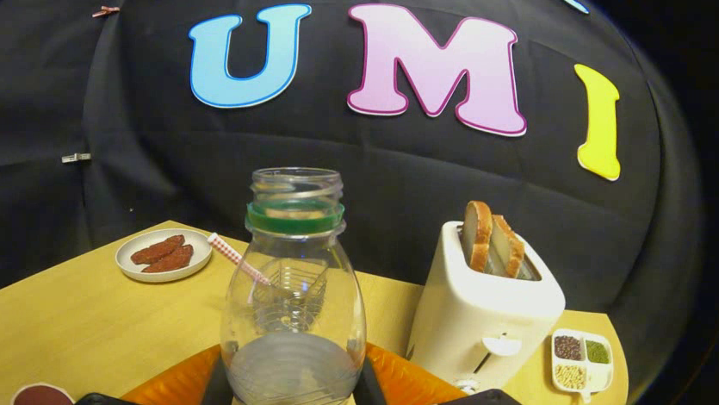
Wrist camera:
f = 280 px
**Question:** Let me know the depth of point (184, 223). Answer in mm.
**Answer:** Looks like 717mm.

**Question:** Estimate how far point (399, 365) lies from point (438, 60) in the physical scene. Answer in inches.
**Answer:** The distance is about 21.9in.

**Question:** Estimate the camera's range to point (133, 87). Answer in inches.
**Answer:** I'd say 24.7in.

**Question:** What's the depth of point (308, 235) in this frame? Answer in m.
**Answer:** I'd estimate 0.088m.

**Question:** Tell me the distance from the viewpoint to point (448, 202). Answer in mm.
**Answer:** 533mm, roughly.

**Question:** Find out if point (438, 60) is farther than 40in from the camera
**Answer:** no

